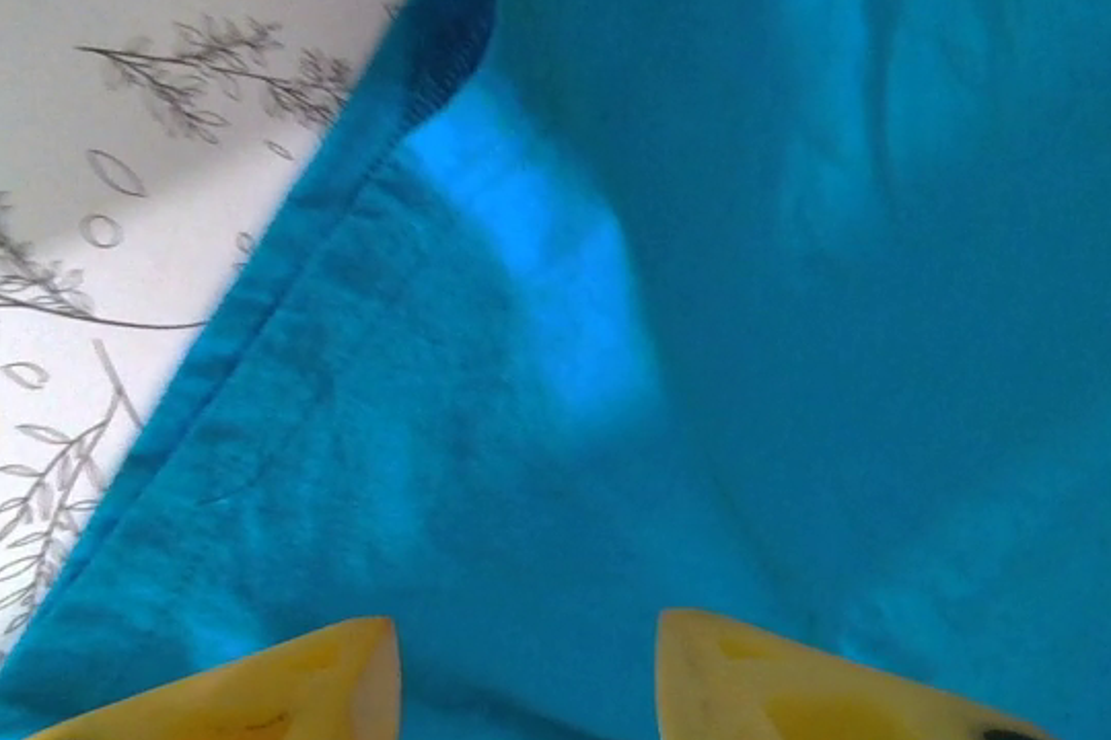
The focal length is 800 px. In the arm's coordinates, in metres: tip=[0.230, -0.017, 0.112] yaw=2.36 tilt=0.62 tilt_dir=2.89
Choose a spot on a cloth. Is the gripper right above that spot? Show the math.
Cloth: pixel (708, 268)
Spot straight below the gripper: (292, 463)
Offset right in the picture: about 0.119 m
Offset up in the picture: about 0.039 m
Picture right, in the arm's axes = (cos(yaw), sin(yaw)) = (cos(2.36), sin(2.36)) = (-0.710, 0.704)
Picture up, in the arm's axes = (-sin(yaw), cos(yaw)) = (-0.704, -0.710)
Move = offset right * picture right + offset up * picture up = 0.119 * (-0.710, 0.704) + 0.039 * (-0.704, -0.710) = (-0.112, 0.056) m
Goal = tip + move = (0.230, -0.017) + (-0.112, 0.056) = (0.118, 0.039) m
Length of the move = sqrt((-0.112)^2 + 0.056^2) = 0.125 m
Lined up (within 0.02 m)? 0.125 >= 0.02, so no
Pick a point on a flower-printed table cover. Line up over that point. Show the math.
Flower-printed table cover: pixel (101, 60)
Spot straight below the gripper: (292, 463)
Offset right in the picture: about -0.031 m
Offset up in the picture: about 0.082 m
Picture right, in the arm's axes = (cos(yaw), sin(yaw)) = (cos(2.36), sin(2.36)) = (-0.710, 0.704)
Picture up, in the arm's axes = (-sin(yaw), cos(yaw)) = (-0.704, -0.710)
Move = offset right * picture right + offset up * picture up = -0.031 * (-0.710, 0.704) + 0.082 * (-0.704, -0.710) = (-0.036, -0.080) m
Goal = tip + move = (0.230, -0.017) + (-0.036, -0.080) = (0.194, -0.097) m
Length of the move = sqrt((-0.036)^2 + (-0.080)^2) = 0.088 m
Lined up before the move (within 0.02 m)? 0.088 >= 0.02, so no
